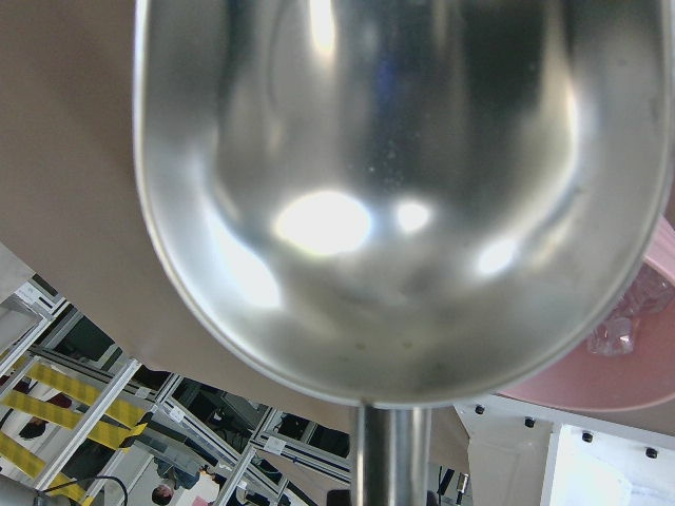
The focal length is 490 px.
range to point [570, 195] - 3.9in
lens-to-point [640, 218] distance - 3.7in
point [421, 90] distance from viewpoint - 4.0in
